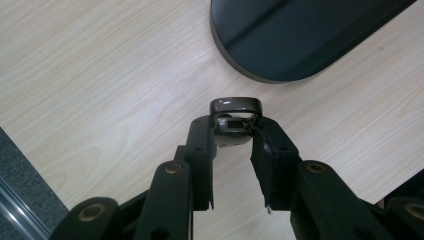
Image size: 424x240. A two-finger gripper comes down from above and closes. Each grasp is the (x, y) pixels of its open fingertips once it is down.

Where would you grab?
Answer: [[316, 55], [326, 77]]

